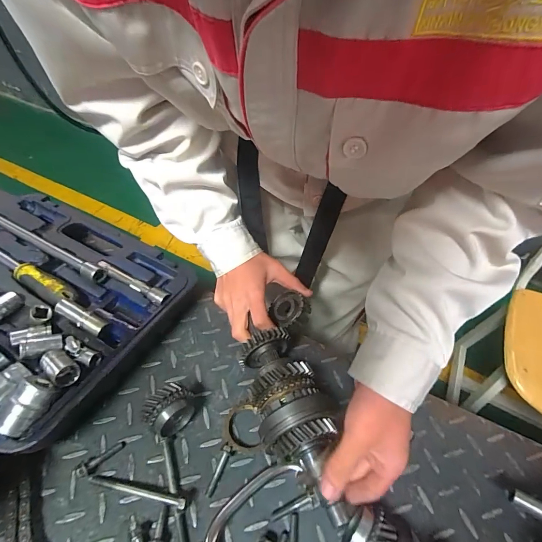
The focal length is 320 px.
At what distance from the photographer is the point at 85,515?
299mm

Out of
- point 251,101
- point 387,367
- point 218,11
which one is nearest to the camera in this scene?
point 218,11

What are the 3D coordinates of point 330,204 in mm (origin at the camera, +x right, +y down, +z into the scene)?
(80, -90, 428)

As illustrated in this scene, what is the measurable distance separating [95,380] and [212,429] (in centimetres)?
13.8

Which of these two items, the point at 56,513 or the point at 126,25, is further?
the point at 56,513

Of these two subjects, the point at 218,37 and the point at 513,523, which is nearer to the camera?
the point at 218,37

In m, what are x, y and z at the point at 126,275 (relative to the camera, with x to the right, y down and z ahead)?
(-0.195, 0.006, 0.426)

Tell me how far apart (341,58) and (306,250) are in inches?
12.70

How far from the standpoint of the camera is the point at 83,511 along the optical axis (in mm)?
300

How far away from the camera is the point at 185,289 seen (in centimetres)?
42.7

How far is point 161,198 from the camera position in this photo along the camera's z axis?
40.1cm

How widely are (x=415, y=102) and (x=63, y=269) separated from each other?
0.47 meters

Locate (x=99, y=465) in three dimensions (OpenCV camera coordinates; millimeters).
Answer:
(-174, 198, 320)

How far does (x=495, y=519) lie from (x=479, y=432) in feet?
0.26

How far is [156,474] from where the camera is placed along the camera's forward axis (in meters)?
0.32

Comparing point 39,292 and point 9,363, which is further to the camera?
point 39,292

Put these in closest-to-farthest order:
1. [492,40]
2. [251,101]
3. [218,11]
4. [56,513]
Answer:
[492,40], [218,11], [251,101], [56,513]

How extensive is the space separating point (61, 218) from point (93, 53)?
0.31 metres

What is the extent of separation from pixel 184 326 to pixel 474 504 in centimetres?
37.9

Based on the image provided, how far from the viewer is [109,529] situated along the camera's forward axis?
293mm

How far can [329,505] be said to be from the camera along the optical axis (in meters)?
0.27

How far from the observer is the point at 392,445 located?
257 mm

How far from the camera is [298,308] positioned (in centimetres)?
40.0
